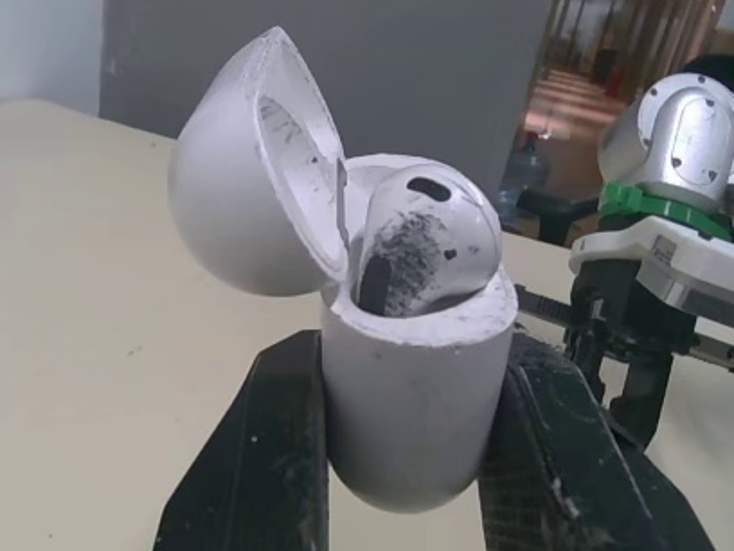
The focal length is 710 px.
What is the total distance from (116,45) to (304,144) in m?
0.842

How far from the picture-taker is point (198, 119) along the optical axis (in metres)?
0.071

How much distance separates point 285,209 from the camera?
6.5 cm

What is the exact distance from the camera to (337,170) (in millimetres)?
77

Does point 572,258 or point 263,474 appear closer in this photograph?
point 263,474

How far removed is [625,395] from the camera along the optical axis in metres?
0.327

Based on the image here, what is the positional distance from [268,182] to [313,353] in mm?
23

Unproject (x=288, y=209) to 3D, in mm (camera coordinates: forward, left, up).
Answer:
(66, 7, 6)

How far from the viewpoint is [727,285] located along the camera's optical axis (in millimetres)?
272

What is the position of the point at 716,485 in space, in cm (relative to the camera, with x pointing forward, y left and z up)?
(31.7, -15.6, -9.3)

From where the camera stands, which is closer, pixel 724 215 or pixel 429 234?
pixel 429 234

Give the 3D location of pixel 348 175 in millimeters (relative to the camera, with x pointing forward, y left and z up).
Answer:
(78, 2, 11)

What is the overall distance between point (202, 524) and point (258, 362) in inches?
0.83

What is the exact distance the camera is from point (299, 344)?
0.080 metres

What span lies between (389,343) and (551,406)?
1.8 cm

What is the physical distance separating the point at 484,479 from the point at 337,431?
0.018 meters

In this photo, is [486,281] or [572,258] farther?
[572,258]

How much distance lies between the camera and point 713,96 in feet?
1.100

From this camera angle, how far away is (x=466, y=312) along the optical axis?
7.1 centimetres

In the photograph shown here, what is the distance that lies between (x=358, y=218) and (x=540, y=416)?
27mm

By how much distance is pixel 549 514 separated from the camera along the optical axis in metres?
0.063
